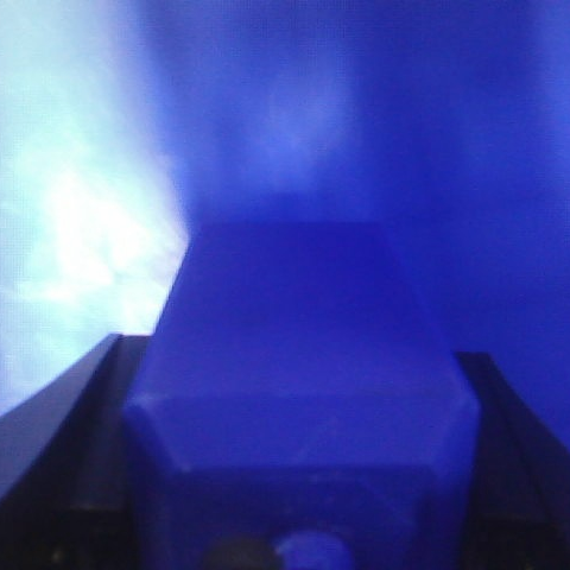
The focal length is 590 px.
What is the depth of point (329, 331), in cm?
8.5
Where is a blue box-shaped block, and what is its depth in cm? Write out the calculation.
Pixel: (302, 400)
Edges: (130, 396), (474, 396)
Apparent size = 474 - 130 = 344 px
Physical size ≈ 4.2 cm
Distance = focal length × physical size / apparent size = 590 × 4.2 / 344 = 7.2 cm
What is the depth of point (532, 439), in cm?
8.6
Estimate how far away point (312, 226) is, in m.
0.139
